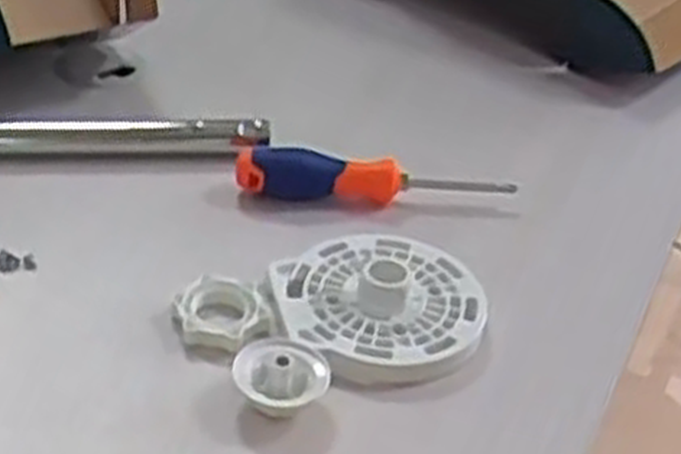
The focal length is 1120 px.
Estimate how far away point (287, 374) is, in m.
0.592
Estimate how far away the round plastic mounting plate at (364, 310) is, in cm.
65.7
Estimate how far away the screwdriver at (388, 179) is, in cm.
75.5
